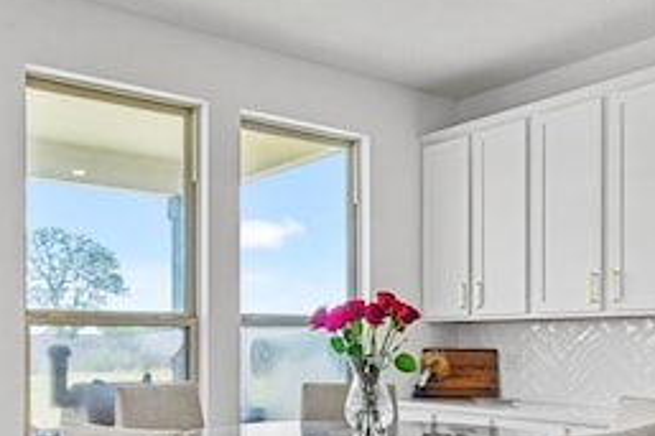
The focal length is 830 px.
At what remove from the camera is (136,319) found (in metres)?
3.62

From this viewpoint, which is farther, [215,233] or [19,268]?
[215,233]

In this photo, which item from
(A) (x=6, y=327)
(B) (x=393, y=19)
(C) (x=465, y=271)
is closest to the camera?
(A) (x=6, y=327)

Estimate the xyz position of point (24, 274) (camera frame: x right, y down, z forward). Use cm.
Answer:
(-122, 23, 323)

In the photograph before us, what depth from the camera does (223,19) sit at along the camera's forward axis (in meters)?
3.79

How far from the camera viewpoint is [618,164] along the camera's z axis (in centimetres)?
394

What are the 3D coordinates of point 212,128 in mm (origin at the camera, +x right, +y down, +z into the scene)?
(-545, -403, 3926)

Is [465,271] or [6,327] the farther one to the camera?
[465,271]

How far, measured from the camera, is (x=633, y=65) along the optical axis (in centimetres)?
423

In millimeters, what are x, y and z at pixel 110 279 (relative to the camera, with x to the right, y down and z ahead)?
(-958, 272, 3586)

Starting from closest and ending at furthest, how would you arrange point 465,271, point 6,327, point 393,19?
point 6,327 → point 393,19 → point 465,271

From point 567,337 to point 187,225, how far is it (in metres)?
2.06

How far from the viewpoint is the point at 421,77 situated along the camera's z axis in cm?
471

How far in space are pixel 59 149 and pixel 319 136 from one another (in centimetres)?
148

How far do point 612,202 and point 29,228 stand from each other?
8.48 feet

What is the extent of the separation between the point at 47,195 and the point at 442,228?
2209mm

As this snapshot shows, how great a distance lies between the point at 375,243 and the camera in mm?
4578

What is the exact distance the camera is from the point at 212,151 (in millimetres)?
3907

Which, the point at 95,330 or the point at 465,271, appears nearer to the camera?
the point at 95,330

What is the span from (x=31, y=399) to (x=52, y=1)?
5.34ft

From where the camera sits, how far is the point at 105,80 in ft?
11.7

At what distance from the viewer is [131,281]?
3.65m

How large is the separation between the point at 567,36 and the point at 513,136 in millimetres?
534
